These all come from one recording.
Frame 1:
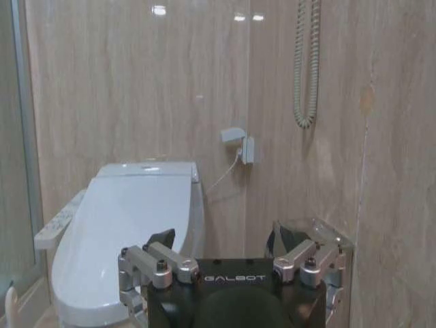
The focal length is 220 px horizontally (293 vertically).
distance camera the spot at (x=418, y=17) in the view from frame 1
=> 290 mm.
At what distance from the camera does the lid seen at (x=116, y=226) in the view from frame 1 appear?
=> 658 mm.
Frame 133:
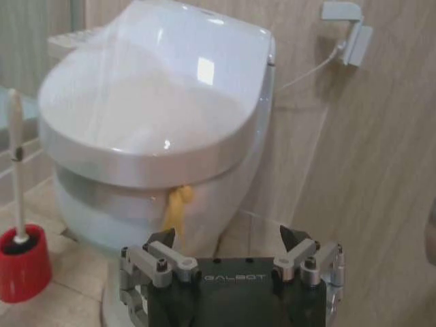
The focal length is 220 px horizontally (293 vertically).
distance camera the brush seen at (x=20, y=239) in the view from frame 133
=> 509 mm.
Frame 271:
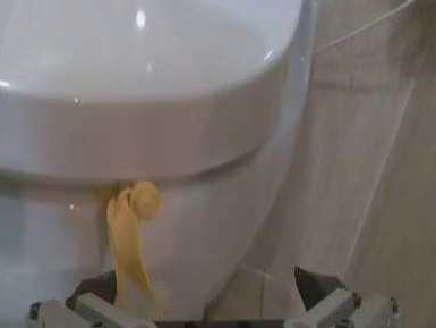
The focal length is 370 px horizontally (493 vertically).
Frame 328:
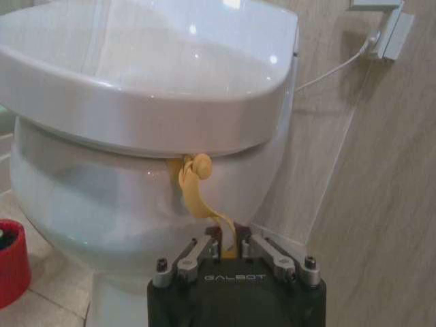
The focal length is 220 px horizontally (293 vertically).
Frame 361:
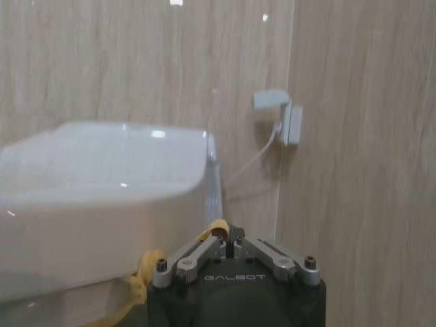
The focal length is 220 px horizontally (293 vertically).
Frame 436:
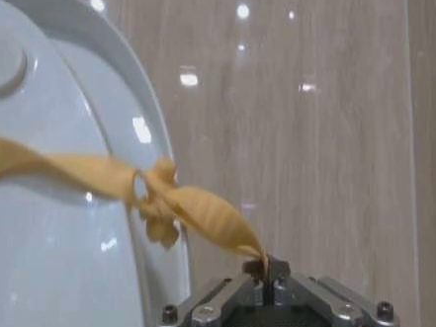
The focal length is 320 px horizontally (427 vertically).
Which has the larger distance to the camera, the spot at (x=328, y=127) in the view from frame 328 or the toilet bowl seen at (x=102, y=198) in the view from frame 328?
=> The spot at (x=328, y=127) in the view from frame 328.
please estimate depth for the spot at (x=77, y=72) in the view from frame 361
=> 777 mm.
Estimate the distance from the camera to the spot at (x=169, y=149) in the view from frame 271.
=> 219 mm.
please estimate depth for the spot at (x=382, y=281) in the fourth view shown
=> 510 mm.
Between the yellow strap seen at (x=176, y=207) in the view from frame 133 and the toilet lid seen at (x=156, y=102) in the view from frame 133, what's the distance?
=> 127 mm.
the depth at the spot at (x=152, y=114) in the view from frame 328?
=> 167 mm.
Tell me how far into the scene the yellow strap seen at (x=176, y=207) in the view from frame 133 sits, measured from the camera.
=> 275 mm.
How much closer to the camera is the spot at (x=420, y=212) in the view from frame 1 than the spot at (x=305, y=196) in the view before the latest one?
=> 438 mm.
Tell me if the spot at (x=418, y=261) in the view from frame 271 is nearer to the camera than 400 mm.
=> No.
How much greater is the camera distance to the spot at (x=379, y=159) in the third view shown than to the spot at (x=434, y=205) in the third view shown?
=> 151 mm.
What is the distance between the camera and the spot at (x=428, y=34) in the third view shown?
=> 778 mm.
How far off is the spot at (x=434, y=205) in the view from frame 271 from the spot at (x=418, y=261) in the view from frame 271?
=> 85 mm.
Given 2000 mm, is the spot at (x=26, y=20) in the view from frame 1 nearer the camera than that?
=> Yes.
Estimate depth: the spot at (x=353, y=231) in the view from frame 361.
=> 476 mm.
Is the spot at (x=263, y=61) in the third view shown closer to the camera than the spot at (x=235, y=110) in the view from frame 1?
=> Yes.
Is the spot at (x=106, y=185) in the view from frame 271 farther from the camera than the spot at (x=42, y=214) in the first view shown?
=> No.
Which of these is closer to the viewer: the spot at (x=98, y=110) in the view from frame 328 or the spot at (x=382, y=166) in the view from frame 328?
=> The spot at (x=98, y=110) in the view from frame 328.
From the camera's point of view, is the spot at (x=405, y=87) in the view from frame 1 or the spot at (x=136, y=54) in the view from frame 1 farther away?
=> The spot at (x=136, y=54) in the view from frame 1.
